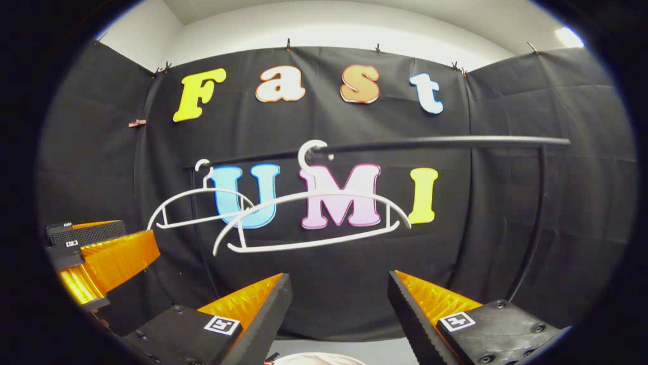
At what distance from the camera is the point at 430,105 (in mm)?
903

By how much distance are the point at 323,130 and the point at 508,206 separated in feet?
3.344

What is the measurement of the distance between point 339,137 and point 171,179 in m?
0.850

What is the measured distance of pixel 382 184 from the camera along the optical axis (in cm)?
86.8

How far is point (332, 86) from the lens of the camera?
0.871 m

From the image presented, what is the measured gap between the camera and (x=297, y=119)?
0.854m

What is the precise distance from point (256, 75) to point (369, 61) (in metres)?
0.596

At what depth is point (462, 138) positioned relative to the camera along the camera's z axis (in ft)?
0.721

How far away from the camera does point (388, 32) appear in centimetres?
101.6

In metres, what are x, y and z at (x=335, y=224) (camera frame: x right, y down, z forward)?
(0.046, 0.202, 0.842)

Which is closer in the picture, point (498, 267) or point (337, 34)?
point (498, 267)

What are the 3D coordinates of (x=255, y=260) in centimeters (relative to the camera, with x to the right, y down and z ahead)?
(-30.9, 39.3, 81.1)

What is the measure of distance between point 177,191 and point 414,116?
4.095 ft

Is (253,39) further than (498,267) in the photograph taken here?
Yes

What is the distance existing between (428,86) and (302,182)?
91.0cm

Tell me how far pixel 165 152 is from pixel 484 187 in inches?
66.30

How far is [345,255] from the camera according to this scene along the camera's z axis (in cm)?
83.9

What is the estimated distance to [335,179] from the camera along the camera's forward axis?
2.783 feet

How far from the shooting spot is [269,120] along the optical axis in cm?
84.1

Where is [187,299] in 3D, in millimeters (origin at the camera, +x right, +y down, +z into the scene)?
(-844, 793, 815)
